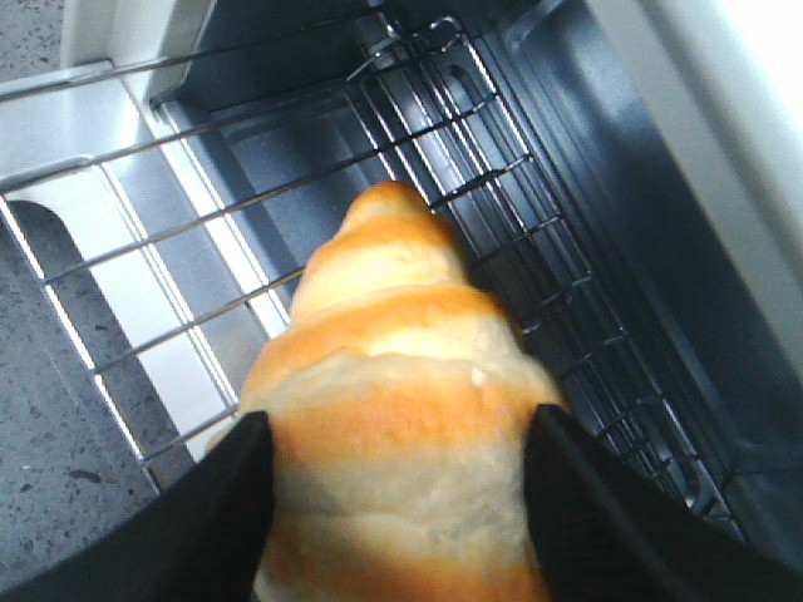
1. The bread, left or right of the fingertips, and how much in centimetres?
Left by 0.2cm.
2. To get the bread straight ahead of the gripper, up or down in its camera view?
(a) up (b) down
a
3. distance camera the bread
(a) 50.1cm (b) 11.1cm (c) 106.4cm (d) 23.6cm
b
